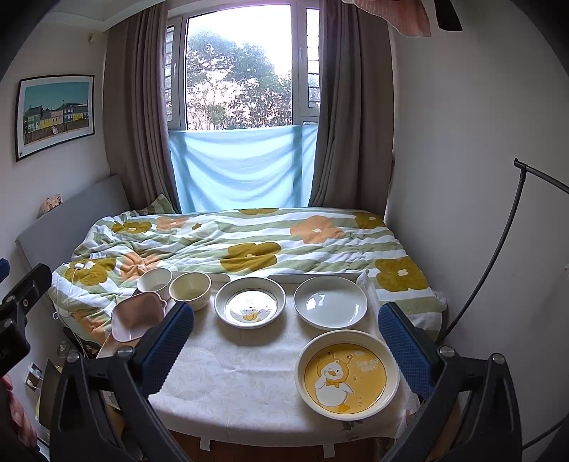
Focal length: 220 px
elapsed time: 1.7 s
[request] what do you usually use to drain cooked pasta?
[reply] a colander
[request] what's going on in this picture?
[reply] a gripper camera looks down at a white-covered table with several bowls and plates on it, with a flowery bed and a curtained window behind.
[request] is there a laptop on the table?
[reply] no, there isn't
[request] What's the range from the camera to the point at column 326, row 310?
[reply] Estimated at 50.5 cm.
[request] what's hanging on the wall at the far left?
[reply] a framed picture of colorful houses
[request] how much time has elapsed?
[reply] 1.7 s
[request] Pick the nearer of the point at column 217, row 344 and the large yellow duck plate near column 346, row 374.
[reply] Going with the large yellow duck plate near column 346, row 374.
